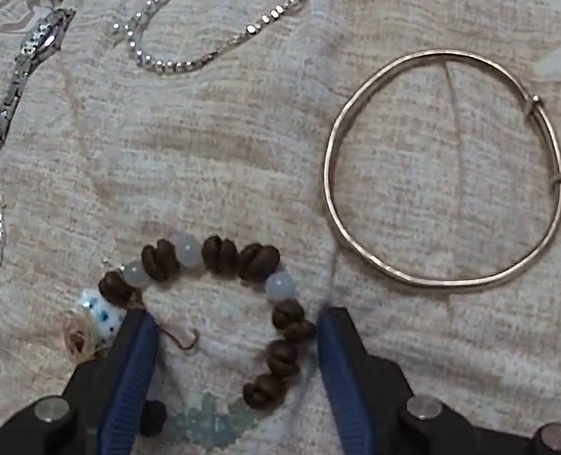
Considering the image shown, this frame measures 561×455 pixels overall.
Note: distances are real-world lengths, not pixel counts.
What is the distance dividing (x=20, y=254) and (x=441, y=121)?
14.4 centimetres

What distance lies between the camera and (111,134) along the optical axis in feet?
0.483

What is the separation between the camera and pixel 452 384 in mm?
93

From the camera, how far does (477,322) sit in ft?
0.317

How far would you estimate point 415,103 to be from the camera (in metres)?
0.121

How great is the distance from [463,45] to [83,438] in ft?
0.449

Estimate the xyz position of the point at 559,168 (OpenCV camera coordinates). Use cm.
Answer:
(7.1, -1.4, 10.3)

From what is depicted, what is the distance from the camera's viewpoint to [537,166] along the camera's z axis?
0.346ft

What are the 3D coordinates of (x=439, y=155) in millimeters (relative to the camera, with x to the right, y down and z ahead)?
(41, -18, 114)

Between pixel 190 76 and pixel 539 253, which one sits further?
pixel 190 76

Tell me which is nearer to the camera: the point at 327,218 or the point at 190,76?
the point at 327,218

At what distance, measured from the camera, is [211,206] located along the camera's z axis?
0.125 metres

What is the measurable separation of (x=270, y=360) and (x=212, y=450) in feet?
0.089

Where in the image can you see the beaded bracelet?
(222, 333)

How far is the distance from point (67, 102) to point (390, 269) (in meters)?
0.135

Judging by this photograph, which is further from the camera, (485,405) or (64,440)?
(485,405)

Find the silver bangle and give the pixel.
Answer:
[445, 174]

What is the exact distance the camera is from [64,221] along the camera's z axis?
0.144m

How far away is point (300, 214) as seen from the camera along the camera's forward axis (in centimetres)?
11.8
